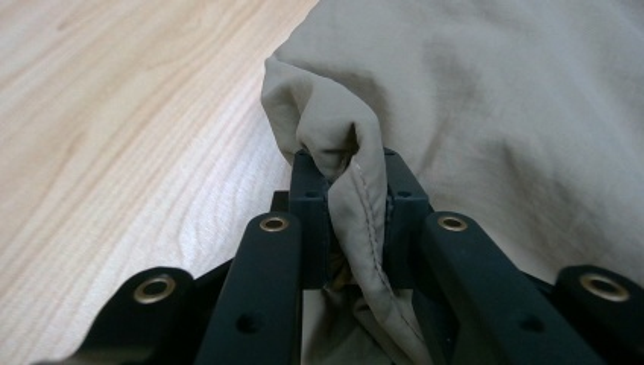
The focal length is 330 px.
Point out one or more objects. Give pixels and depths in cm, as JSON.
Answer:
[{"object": "cloth", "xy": [492, 114], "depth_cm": 11.3}]

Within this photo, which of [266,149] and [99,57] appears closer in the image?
[266,149]

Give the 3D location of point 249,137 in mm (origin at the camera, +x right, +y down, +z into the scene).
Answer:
(-33, -21, 151)

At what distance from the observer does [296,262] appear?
2.57 inches

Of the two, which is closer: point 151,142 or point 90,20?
point 151,142

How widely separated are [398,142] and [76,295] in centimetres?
13.3

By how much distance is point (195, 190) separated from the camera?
5.53 inches

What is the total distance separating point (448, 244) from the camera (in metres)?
0.069

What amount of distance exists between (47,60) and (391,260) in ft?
0.659

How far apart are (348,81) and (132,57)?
0.124 m

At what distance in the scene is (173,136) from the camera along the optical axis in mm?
151

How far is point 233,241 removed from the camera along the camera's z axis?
0.432ft

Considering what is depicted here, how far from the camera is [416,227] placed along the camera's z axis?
0.085 metres

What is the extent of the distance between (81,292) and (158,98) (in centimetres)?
9.1

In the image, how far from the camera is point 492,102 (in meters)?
0.114

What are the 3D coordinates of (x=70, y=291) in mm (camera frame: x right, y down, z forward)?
(-96, 41, 125)

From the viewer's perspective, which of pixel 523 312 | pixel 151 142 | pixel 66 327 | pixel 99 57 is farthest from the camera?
pixel 99 57

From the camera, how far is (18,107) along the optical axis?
0.159 metres
